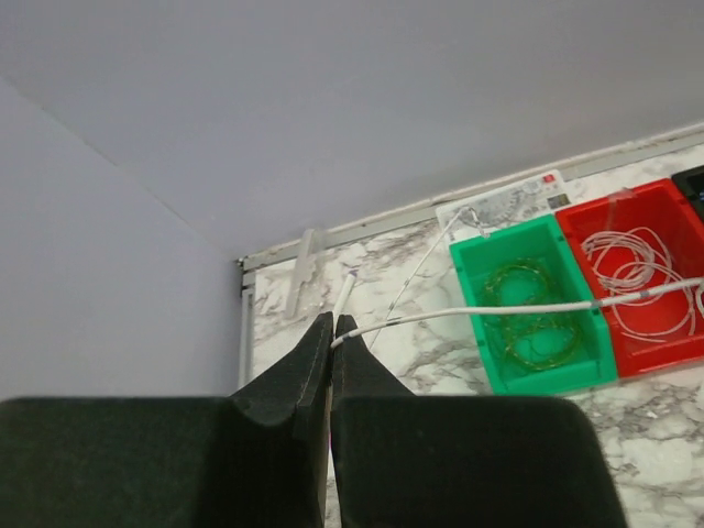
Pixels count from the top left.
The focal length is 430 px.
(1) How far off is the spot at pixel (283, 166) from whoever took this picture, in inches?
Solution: 22.5in
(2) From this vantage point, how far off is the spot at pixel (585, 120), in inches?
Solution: 21.5in
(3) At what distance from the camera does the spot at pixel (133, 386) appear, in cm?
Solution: 47.7cm
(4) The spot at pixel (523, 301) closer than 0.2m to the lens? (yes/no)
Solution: no
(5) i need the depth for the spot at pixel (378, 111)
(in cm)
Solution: 50.9cm
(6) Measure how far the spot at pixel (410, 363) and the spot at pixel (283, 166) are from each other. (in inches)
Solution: 12.0in
